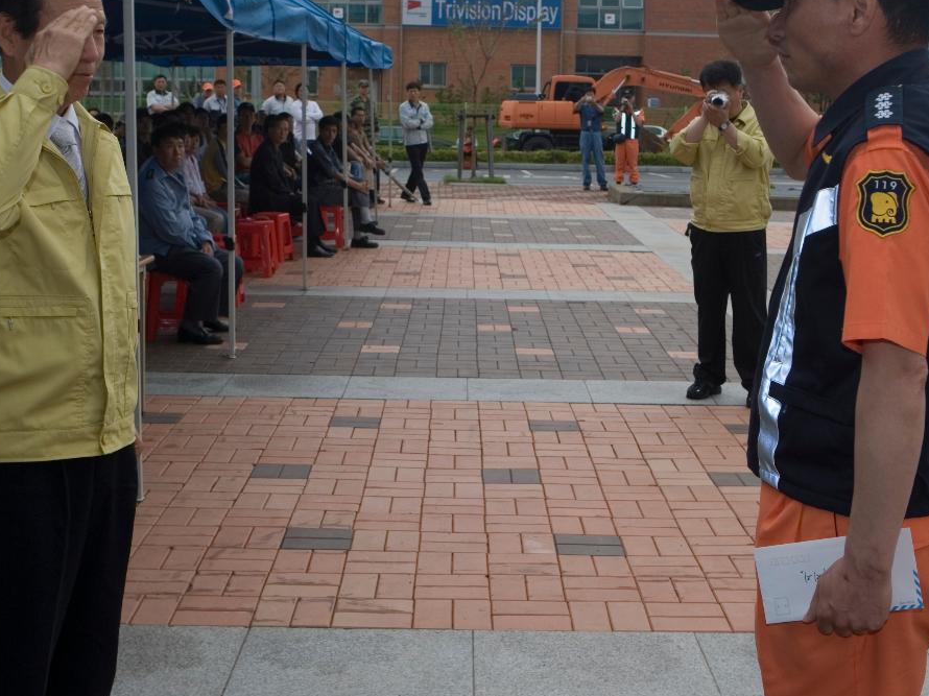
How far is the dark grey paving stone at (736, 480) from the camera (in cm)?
576.2
